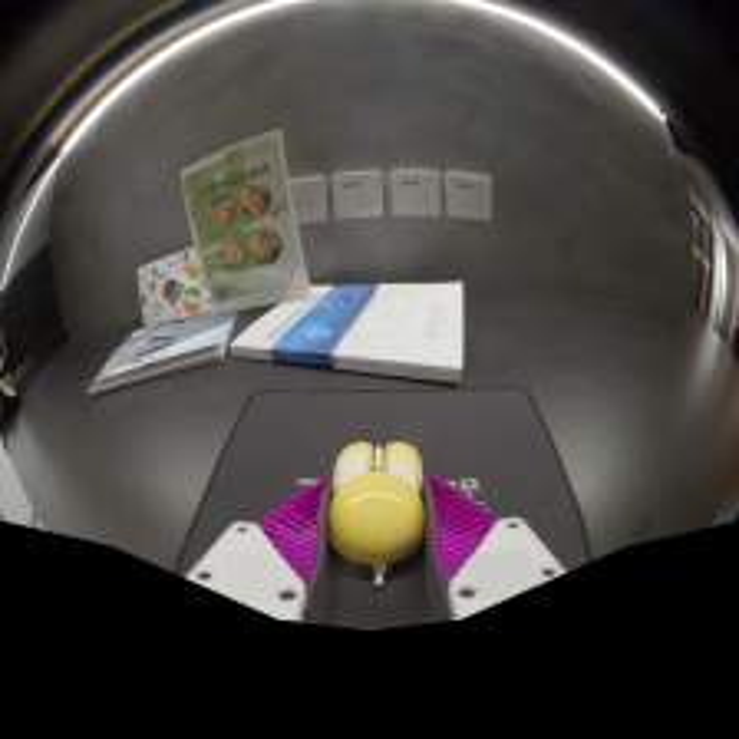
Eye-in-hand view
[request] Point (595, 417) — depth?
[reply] 23.8 cm.
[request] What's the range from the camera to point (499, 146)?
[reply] 38.0 cm.
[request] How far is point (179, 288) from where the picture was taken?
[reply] 51.6 cm.
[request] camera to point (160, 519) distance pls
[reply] 16.9 cm.
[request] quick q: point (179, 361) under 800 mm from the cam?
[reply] Yes.
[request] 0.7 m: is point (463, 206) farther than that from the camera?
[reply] No.
